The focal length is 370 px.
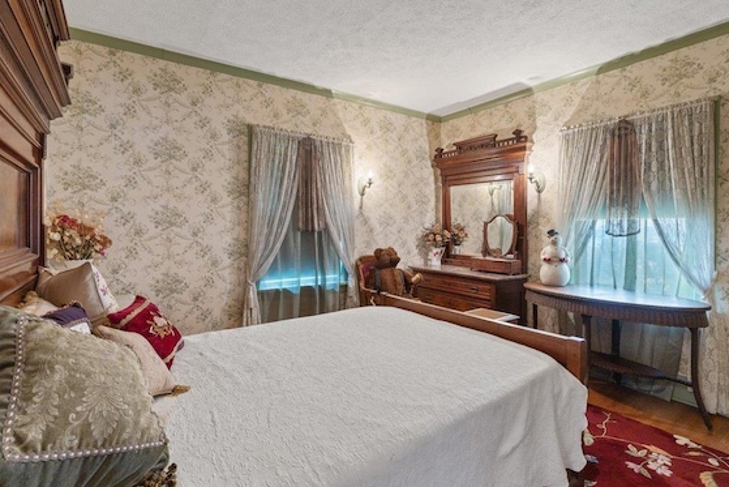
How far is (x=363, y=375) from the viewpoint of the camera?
1.47 m

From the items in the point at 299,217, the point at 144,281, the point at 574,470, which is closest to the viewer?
the point at 574,470

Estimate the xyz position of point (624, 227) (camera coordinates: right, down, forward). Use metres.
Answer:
(2.08, -0.13, 2.88)

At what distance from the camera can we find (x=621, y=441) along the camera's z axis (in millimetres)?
2199

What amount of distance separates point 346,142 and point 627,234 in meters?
2.66

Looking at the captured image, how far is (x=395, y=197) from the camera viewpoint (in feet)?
14.1

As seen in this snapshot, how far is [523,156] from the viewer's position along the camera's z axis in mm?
3608

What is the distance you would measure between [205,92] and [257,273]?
1594 millimetres

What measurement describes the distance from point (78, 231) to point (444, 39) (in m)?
2.77

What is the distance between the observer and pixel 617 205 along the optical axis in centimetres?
289

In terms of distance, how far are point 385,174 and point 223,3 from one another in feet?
7.59

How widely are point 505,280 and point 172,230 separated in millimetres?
2953

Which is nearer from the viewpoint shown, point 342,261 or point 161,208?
point 161,208

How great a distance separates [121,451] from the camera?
73cm

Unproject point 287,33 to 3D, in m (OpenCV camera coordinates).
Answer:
(-0.55, -1.51, 2.66)

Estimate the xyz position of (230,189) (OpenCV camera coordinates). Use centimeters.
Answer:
(-118, -47, 328)

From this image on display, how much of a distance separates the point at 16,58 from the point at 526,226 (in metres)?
3.69

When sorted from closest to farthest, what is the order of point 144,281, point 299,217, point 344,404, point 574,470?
point 344,404 → point 574,470 → point 144,281 → point 299,217

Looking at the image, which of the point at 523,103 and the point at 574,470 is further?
the point at 523,103

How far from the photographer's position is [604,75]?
3.07 metres

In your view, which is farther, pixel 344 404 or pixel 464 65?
pixel 464 65

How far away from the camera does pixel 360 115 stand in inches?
158

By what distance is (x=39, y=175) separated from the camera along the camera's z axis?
5.89ft
